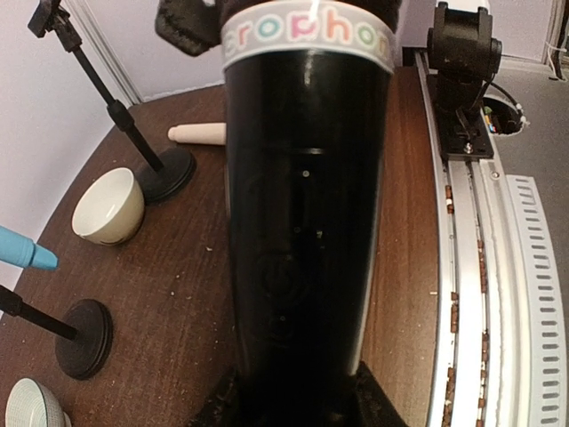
What's the camera depth reading for the black microphone @ <302, 222>?
[A] 8.5 cm
[B] 1.8 cm
[C] 5.1 cm
[D] 3.1 cm
C
How far off is pixel <424, 349> from whoever took this picture?
[A] 22.0 cm
[B] 10.4 cm
A
Can you tell if pixel <401, 149> is more than 15 cm away from the camera?
[A] No
[B] Yes
B
Please tell me the depth of pixel <56, 128> as seen from the camera.
[A] 51.8 cm
[B] 5.6 cm
[C] 24.6 cm
[D] 11.7 cm
A
Which is farther out, pixel <132, 210> or pixel <138, 411>?
[A] pixel <138, 411>
[B] pixel <132, 210>
B
Which is at a greater distance from the camera, pixel <466, 53> or pixel <383, 381>?
[A] pixel <466, 53>
[B] pixel <383, 381>
A
What distance separates the black microphone @ <302, 222> from pixel <466, 53>?
[A] 101.2 cm
[B] 58.6 cm
[C] 33.9 cm
C
